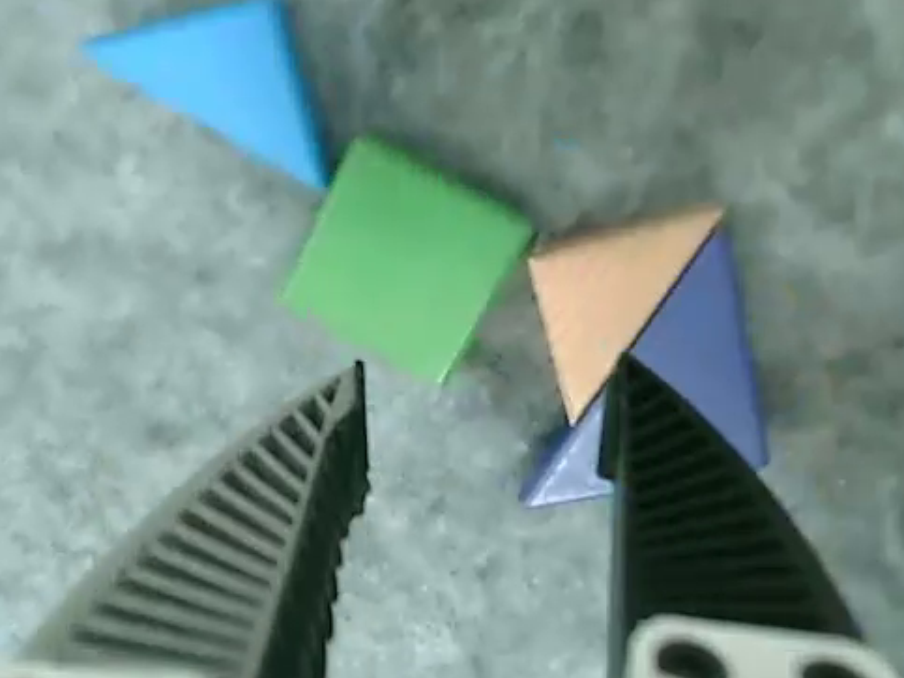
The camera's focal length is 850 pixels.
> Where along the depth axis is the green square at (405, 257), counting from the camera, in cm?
14.7 cm
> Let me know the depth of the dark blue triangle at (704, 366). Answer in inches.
5.9 in
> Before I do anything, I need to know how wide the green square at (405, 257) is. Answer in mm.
33 mm
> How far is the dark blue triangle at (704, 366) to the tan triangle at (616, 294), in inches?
0.8 in
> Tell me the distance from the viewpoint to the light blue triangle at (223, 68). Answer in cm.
13.7 cm
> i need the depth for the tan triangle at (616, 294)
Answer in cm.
14.6 cm
